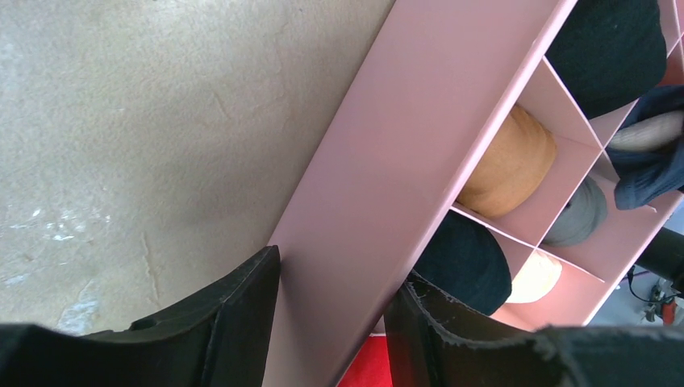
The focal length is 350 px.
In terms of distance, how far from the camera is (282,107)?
0.485 feet

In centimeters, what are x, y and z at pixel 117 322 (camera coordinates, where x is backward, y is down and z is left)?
(-15.2, 5.6, 10.1)

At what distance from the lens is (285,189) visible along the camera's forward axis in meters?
0.167

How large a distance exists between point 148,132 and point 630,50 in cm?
22.1

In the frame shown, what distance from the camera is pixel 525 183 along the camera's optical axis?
0.197m

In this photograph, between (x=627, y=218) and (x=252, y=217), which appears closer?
(x=252, y=217)

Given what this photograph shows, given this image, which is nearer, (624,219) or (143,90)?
(143,90)

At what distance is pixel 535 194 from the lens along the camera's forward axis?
20.8 centimetres

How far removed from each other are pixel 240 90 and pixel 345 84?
48 millimetres

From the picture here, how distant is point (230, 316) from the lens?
0.082 meters

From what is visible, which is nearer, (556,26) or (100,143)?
(556,26)

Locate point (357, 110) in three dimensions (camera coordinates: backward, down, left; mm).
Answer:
(-134, -32, -4)

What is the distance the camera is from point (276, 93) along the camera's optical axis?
14.4cm

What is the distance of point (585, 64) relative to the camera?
167 millimetres

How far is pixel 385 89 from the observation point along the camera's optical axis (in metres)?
0.125

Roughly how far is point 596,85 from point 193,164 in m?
0.201

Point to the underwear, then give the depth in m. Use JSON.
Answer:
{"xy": [649, 173], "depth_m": 0.201}
